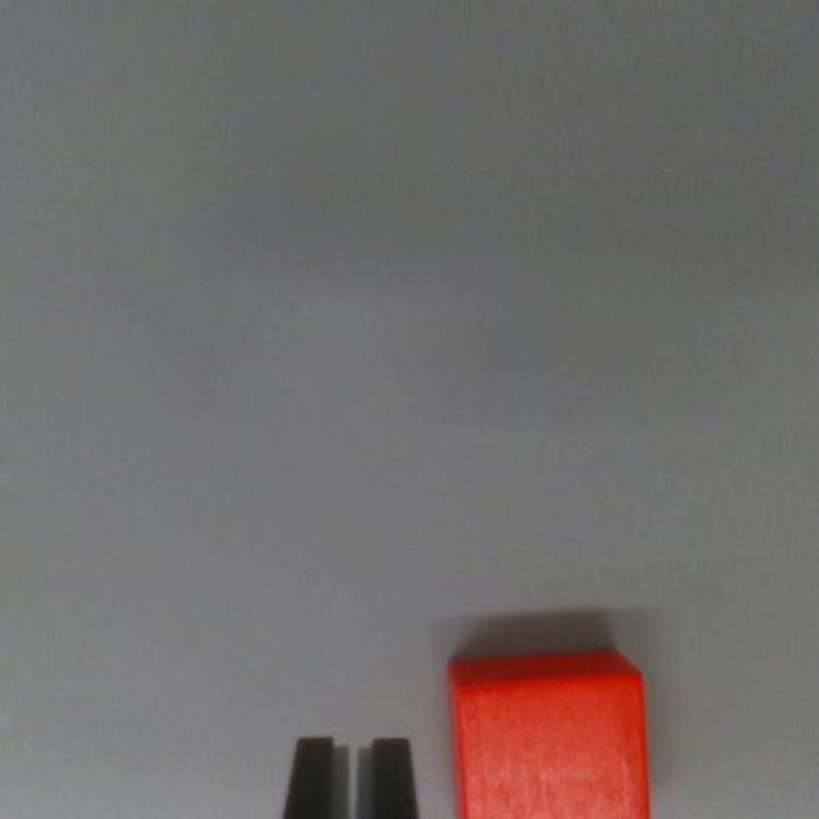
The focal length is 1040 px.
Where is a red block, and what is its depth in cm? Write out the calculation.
Location: (548, 726)
Opposite edges: (452, 744), (643, 733)
Span in pixels = sqrt((643 - 452)^2 + (744 - 733)^2) = 191 px
Real span ≈ 4.6 cm
Depth = focal length * real span / span in pixels = 1040 * 4.6 / 191 = 25.0 cm
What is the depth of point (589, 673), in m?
0.255
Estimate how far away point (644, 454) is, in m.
0.268
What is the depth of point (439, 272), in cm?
26.2
